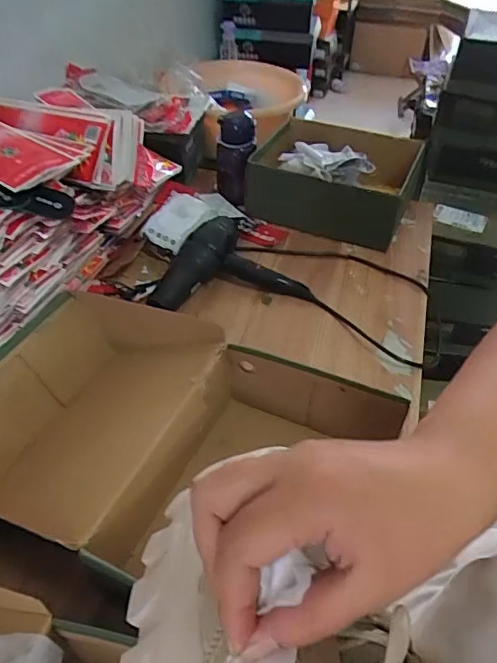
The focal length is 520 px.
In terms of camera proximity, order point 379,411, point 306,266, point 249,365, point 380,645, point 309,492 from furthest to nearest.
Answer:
1. point 306,266
2. point 249,365
3. point 379,411
4. point 380,645
5. point 309,492

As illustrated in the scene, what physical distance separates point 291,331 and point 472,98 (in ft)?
2.853

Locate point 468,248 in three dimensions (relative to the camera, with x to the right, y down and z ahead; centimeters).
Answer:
(53.3, -20.0, 124.5)

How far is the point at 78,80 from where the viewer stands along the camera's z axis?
1222 millimetres

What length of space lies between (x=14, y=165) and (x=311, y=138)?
642 millimetres

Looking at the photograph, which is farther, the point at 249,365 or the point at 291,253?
the point at 291,253

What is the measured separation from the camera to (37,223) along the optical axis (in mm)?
751

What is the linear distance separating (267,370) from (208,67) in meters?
1.370

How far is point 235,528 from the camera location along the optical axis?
20.0 cm

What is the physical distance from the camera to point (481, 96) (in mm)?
1300

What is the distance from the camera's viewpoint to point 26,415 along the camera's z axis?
2.357ft

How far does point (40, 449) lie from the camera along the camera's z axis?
0.713 meters

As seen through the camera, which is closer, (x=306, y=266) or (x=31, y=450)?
(x=31, y=450)

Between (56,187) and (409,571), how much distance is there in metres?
0.752

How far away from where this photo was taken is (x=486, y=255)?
124.9 centimetres

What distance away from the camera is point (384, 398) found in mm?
636

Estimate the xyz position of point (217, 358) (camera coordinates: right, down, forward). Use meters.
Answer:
(-0.040, 0.035, 0.672)

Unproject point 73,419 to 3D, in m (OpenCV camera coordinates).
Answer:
(-0.254, 0.128, 0.750)

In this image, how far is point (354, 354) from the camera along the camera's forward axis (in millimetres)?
854

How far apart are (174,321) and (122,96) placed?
72.5 cm

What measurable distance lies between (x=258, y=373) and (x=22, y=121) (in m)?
0.604

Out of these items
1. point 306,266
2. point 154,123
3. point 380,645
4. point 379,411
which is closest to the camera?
point 380,645
